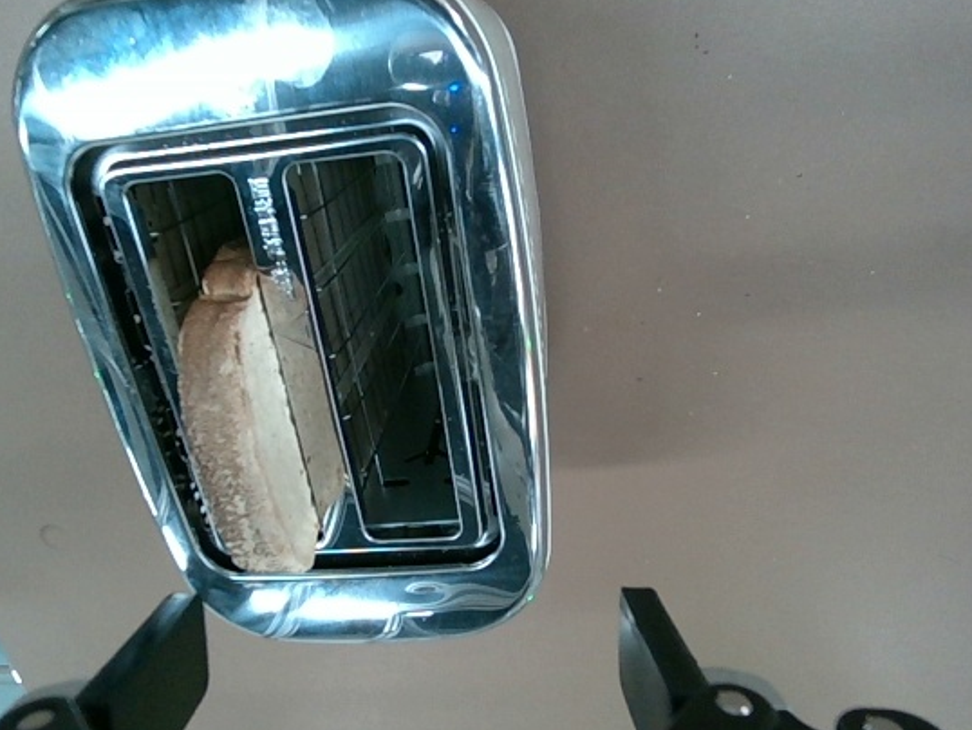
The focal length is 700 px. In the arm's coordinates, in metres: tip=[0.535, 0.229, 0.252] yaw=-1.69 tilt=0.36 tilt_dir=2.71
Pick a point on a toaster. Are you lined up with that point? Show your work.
Toaster: at (304, 109)
Spot straight below the gripper: (455, 429)
Error right in the image ≈ -0.040 m
Error up in the image ≈ 0.104 m
Image right, in the arm's axes = (cos(yaw), sin(yaw)) = (cos(-1.69), sin(-1.69)) = (-0.119, -0.993)
Image up, in the arm's axes = (-sin(yaw), cos(yaw)) = (0.993, -0.119)
Move = error right × image right + error up × image up = -0.040 × (-0.119, -0.993) + 0.104 × (0.993, -0.119) = (0.108, 0.027) m
Target = tip + move = (0.535, 0.229) + (0.108, 0.027) = (0.643, 0.256) m
Distance to move = √(0.108² + 0.027²) = 0.111 m
Lined up (within 0.02 m)? 0.111 ≥ 0.02, so no
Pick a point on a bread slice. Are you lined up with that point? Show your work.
Bread slice: at (252, 389)
Spot straight below the gripper: (455, 429)
Error right in the image ≈ -0.055 m
Error up in the image ≈ 0.031 m
Image right, in the arm's axes = (cos(yaw), sin(yaw)) = (cos(-1.69), sin(-1.69)) = (-0.119, -0.993)
Image up, in the arm's axes = (-sin(yaw), cos(yaw)) = (0.993, -0.119)
Move = error right × image right + error up × image up = -0.055 × (-0.119, -0.993) + 0.031 × (0.993, -0.119) = (0.037, 0.051) m
Target = tip + move = (0.535, 0.229) + (0.037, 0.051) = (0.572, 0.280) m
Distance to move = √(0.037² + 0.051²) = 0.063 m
Lined up (within 0.02 m)? 0.063 ≥ 0.02, so no
